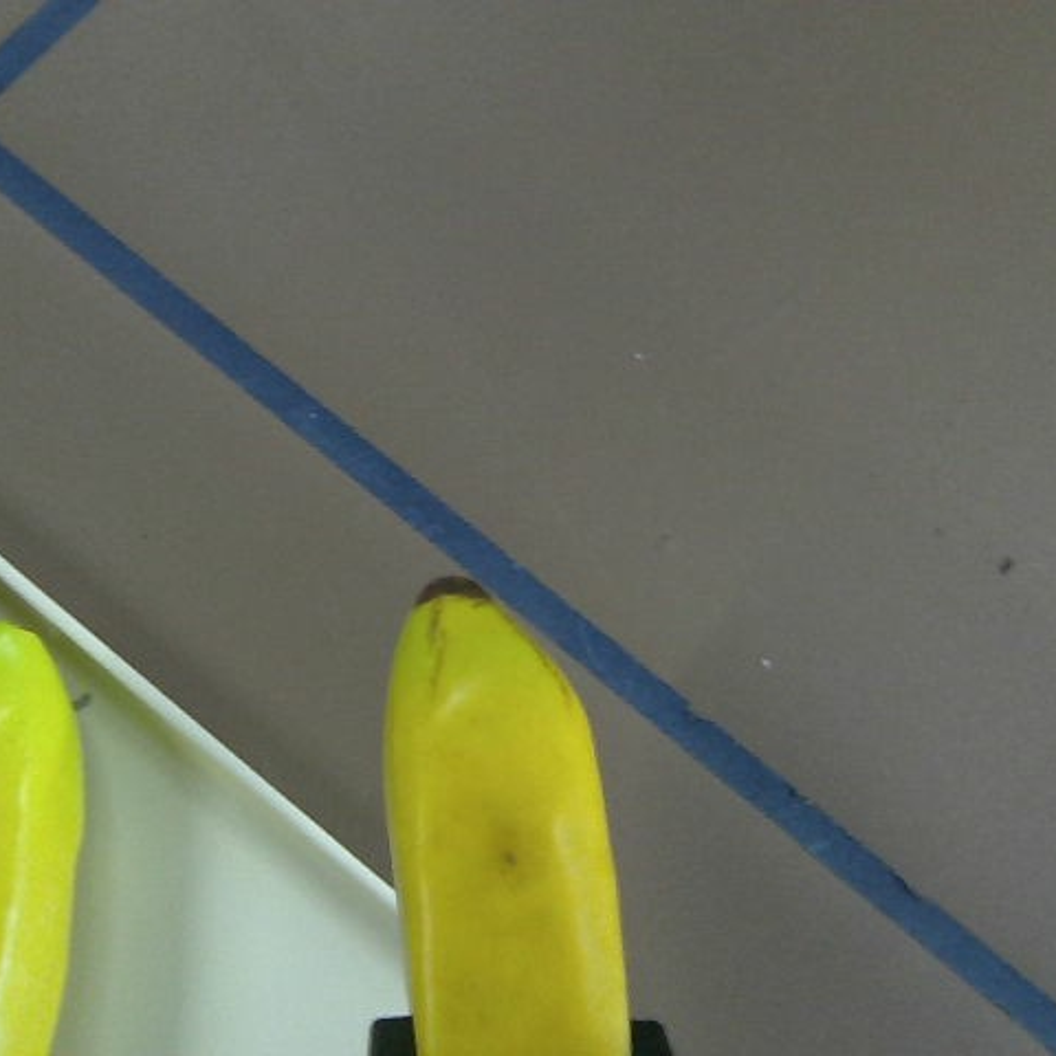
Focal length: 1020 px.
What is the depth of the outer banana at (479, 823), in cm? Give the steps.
Physical size ≈ 3.3 cm
Endpoints: (390, 835), (603, 808)
Size in the image = √((603 − 390)² + (835 − 808)²) = 215 px
Depth = focal length × physical size ÷ size in the image = 1020 × 3.3 ÷ 215 = 15.7 cm
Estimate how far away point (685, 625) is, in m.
0.250
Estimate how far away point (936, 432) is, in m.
0.267
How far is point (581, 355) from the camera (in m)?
0.262
